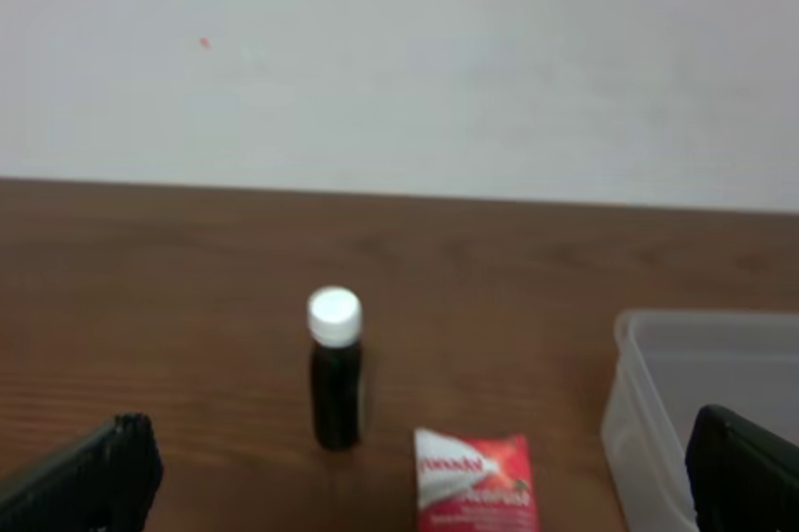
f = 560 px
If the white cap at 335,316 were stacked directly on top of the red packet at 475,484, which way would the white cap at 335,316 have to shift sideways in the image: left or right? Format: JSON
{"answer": "right"}
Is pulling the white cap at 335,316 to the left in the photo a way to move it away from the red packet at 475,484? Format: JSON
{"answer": "yes"}
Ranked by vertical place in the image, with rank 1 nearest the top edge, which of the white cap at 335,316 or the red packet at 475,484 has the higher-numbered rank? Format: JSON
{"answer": "the red packet"}
